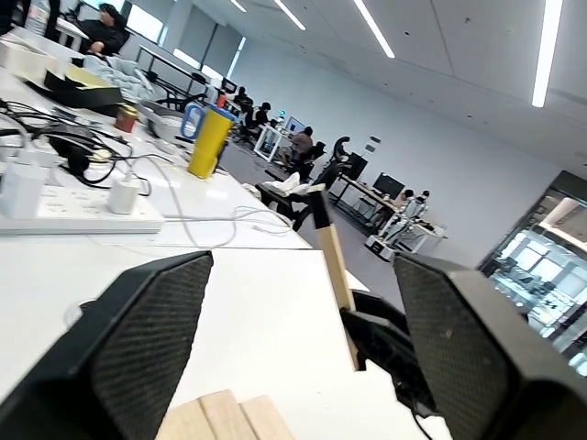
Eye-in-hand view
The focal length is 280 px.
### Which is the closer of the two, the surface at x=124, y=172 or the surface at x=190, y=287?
The nearer one is the surface at x=190, y=287.

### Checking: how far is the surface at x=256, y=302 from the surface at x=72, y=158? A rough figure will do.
Around 0.44 m, point to point.

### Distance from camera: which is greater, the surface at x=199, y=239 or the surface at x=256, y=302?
The more distant is the surface at x=199, y=239.

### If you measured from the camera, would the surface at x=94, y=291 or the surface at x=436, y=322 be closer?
That's the surface at x=436, y=322.

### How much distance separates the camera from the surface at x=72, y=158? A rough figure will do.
Depth: 0.52 m.

